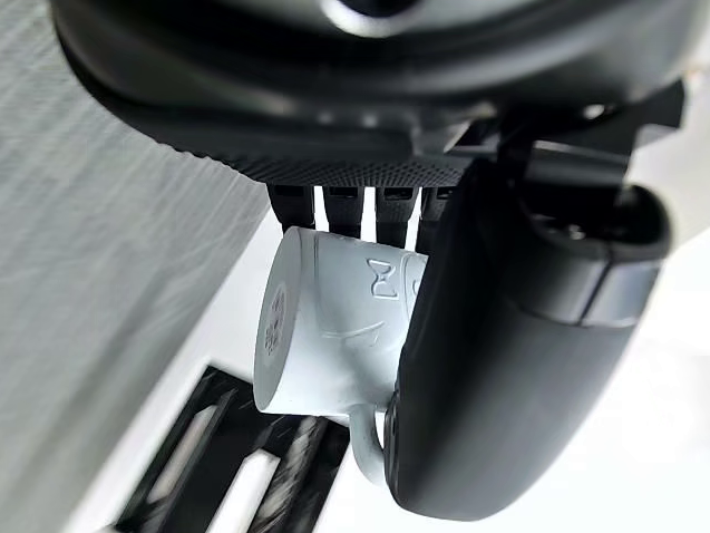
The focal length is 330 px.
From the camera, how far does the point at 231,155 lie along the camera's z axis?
6.3 cm

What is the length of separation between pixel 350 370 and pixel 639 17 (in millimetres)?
90

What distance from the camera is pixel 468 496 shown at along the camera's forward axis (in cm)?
6.3

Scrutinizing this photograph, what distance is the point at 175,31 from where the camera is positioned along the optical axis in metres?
0.041

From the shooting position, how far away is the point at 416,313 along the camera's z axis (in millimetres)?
62

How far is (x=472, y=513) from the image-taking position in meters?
0.066

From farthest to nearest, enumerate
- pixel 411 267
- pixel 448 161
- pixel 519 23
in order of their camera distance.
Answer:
pixel 411 267, pixel 448 161, pixel 519 23

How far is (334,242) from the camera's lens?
0.374 ft

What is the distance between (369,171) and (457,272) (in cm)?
3.7

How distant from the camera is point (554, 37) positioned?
0.037 m

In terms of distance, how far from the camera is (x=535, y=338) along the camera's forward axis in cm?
4.3

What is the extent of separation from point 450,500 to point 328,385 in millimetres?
45

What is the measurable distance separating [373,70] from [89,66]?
3.8 cm

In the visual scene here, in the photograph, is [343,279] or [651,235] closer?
[651,235]

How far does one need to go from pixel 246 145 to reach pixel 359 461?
0.088 m

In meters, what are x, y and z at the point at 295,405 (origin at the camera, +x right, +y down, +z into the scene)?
(-0.019, 0.044, 0.104)

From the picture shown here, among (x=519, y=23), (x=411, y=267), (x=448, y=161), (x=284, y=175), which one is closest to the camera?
(x=519, y=23)

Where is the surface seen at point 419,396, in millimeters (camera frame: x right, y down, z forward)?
(12, 24, 59)

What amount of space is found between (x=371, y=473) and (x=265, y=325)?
6.8cm

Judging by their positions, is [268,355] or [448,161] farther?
[268,355]

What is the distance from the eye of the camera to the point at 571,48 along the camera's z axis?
37mm

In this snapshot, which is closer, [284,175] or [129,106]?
[129,106]

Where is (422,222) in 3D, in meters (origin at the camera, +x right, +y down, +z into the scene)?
(0.028, -0.018, 0.138)
